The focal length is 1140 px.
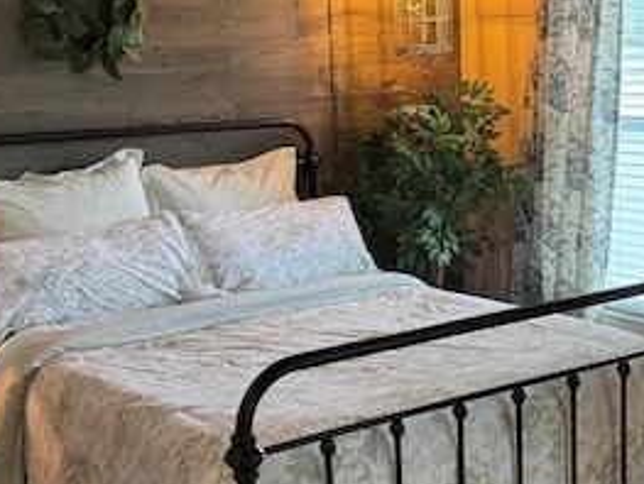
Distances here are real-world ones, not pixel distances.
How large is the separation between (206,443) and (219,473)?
143mm

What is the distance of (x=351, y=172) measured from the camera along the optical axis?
5.03m

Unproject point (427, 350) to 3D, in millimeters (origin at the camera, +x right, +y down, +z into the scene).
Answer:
(313, 323, 3347)

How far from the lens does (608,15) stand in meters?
4.46

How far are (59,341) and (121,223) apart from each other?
2.36 feet

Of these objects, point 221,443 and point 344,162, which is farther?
point 344,162

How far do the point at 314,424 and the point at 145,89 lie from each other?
7.31 ft

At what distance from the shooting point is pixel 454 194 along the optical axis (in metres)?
4.62

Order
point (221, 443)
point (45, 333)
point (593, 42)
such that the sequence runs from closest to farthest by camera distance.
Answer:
1. point (221, 443)
2. point (45, 333)
3. point (593, 42)

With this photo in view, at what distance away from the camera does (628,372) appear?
3.07 meters

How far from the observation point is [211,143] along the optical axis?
469 cm

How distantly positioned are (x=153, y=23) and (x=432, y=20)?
49.9 inches

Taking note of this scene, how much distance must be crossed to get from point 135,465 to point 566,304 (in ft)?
3.86

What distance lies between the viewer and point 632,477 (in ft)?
10.2

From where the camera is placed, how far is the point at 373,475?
2653 mm

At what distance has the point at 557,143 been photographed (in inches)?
186

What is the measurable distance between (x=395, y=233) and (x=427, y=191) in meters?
0.21

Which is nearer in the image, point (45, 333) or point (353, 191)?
point (45, 333)

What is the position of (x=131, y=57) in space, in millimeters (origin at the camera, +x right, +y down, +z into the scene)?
(-729, -708, 4447)

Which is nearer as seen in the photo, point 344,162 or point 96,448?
point 96,448

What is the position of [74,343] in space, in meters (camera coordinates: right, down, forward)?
(-0.74, 0.31, 3.49)

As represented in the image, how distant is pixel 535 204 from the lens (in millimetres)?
4904

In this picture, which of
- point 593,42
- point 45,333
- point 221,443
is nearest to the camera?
point 221,443
